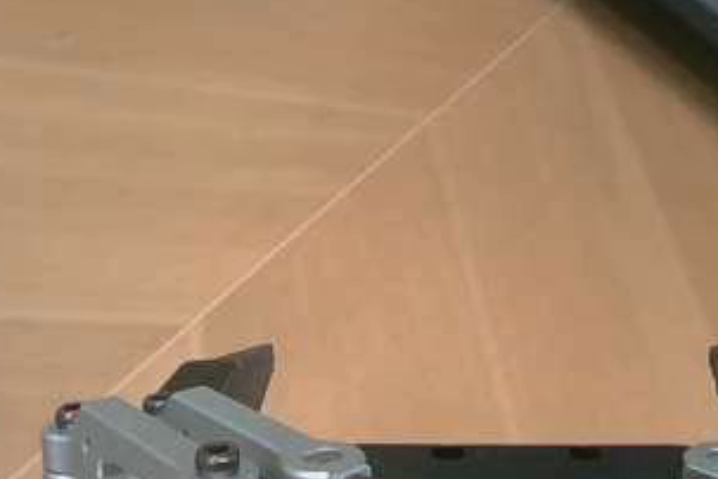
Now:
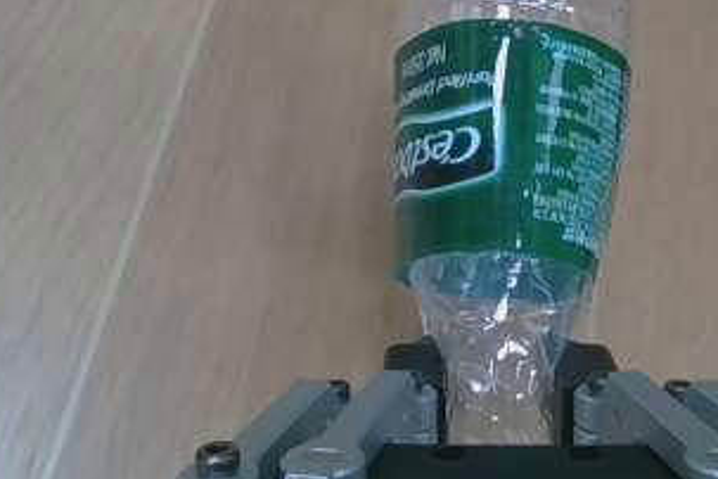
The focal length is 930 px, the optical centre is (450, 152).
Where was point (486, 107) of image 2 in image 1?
hidden
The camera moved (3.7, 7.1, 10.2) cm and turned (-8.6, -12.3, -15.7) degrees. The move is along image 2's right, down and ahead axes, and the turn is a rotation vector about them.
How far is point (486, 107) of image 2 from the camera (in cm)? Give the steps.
Same point in image 1: hidden, so can't triangulate
Estimated depth ≈ 18.6 cm
